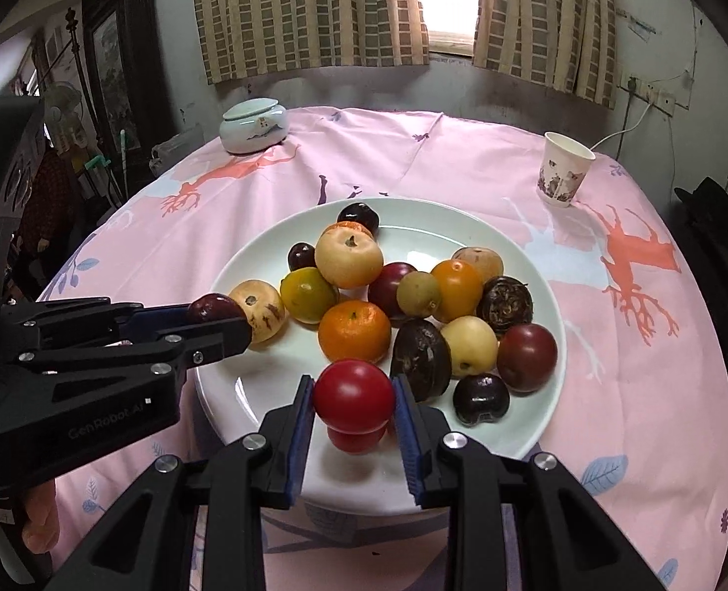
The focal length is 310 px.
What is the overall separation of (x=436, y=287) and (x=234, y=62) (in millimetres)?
1250

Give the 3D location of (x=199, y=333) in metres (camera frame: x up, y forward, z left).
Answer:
(-0.016, 0.119, 0.072)

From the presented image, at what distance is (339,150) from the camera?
17.52 inches

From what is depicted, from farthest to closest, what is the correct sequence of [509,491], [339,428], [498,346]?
[498,346], [339,428], [509,491]

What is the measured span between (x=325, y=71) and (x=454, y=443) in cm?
123.9

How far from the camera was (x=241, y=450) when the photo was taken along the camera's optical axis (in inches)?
2.69

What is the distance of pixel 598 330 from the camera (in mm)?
199

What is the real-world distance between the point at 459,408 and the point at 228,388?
0.14 meters

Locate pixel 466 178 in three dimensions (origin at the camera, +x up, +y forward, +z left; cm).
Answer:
(15.7, 37.0, -13.6)

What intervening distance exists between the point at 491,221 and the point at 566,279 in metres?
0.10

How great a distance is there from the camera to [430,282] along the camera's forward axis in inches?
6.59

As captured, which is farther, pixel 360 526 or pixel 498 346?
pixel 498 346

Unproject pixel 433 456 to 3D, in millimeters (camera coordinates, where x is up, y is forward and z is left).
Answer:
(-43, 73, -19)

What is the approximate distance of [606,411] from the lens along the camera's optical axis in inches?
6.13

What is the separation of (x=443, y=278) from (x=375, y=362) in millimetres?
67

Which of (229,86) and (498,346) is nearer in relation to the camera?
(498,346)

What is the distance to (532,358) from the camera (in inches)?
5.91

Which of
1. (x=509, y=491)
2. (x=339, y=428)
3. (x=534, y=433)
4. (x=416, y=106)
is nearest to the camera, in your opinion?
(x=509, y=491)

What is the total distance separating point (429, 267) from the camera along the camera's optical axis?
9.83 inches

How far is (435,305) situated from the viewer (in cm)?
16.9

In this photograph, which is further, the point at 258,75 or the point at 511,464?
the point at 258,75

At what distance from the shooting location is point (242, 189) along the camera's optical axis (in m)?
0.38

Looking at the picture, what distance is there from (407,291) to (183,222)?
32.8 centimetres
